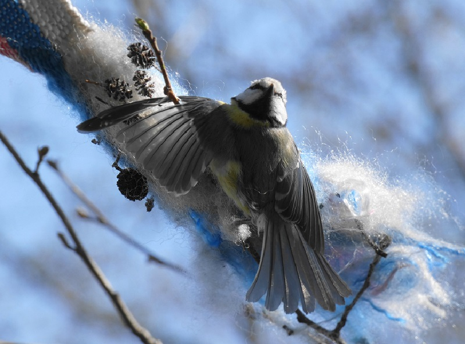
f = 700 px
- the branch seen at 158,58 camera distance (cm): 27.4
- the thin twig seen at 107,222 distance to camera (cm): 33.7
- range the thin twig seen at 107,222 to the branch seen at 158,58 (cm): 9.8
